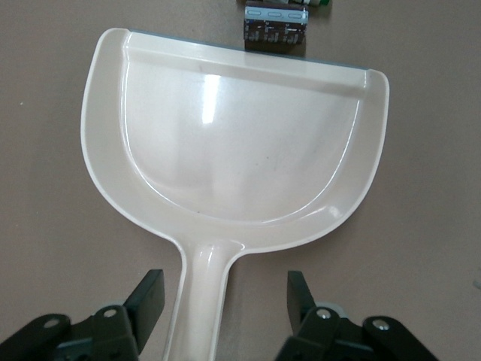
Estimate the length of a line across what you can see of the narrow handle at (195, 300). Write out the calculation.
Real span ~ 2.9 cm
Endpoints: (177, 296), (222, 307)
Span in pixels = sqrt((222 - 177)**2 + (307 - 296)**2) = 46 px
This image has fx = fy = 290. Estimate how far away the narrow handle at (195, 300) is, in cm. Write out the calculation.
Depth = focal length * real span / span in pixels = 290 * 2.9 / 46 = 18.3 cm
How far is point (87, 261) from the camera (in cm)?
25.0
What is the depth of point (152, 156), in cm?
24.6
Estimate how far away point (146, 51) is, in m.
0.250
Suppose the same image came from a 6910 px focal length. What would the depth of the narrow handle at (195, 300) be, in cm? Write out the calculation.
Depth = focal length * real span / span in pixels = 6910 * 2.9 / 46 = 435.6 cm
